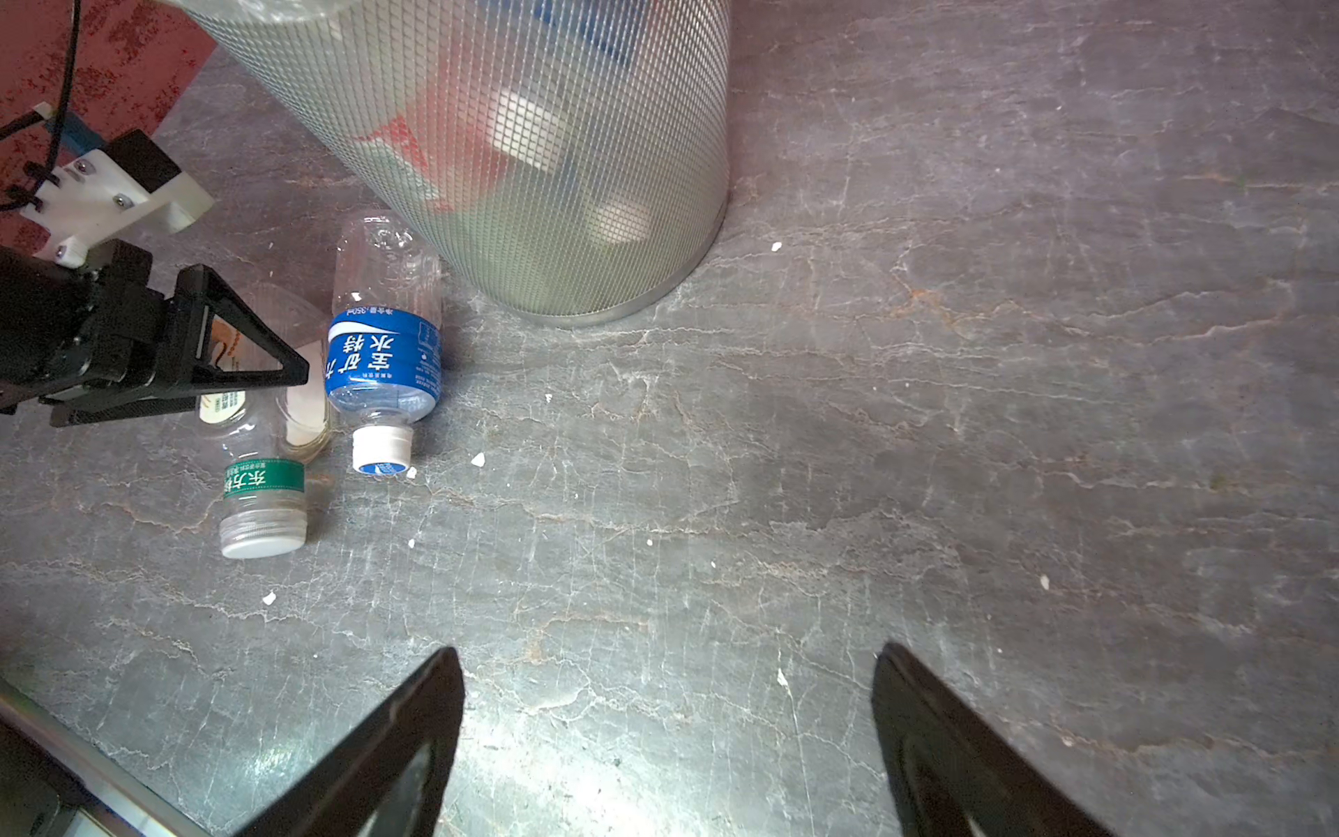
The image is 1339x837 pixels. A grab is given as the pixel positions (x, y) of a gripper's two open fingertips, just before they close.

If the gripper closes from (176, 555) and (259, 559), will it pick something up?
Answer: No

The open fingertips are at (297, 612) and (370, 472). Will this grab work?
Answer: No

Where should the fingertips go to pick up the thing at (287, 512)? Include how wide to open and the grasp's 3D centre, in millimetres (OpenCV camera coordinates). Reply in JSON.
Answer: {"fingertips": [[271, 575], [303, 450]], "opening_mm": 75, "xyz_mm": [-241, 63, 304]}

